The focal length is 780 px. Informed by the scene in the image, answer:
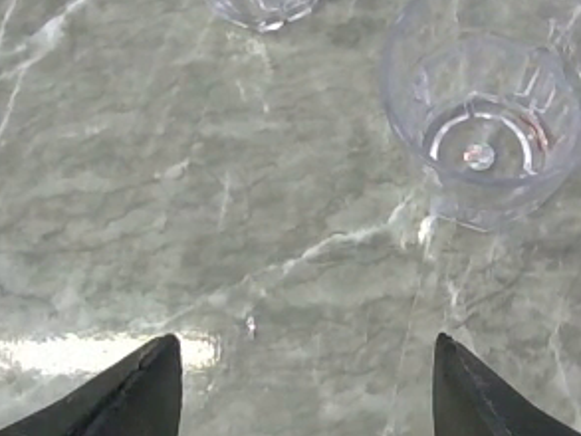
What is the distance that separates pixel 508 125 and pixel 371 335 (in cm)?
11.4

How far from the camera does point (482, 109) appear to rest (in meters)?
0.357

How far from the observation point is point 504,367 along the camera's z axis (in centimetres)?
32.6

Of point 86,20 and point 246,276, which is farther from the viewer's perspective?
point 86,20

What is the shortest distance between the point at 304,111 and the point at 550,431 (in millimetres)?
291

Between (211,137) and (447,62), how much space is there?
0.382 ft

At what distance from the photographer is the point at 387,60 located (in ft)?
1.200

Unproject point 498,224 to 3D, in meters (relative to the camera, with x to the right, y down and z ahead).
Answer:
(0.093, 0.003, 0.344)

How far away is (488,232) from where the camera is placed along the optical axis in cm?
34.4

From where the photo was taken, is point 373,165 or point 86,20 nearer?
point 373,165

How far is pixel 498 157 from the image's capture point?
350 millimetres

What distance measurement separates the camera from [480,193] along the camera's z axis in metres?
0.339

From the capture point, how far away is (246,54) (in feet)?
1.271

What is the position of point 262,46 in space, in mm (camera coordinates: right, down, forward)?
(-13, -83, 387)

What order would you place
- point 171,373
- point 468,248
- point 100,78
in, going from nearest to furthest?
point 171,373, point 468,248, point 100,78

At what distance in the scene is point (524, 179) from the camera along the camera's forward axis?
0.333 metres

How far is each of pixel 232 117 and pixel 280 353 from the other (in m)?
0.116

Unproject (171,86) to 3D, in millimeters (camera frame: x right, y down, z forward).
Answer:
(-58, -64, 389)

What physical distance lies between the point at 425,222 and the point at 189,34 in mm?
151

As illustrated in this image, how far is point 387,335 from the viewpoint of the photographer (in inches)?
13.31

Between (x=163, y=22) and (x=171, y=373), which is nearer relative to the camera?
(x=171, y=373)

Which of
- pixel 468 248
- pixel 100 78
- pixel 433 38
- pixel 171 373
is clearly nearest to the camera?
pixel 171 373

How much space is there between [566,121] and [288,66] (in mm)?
133
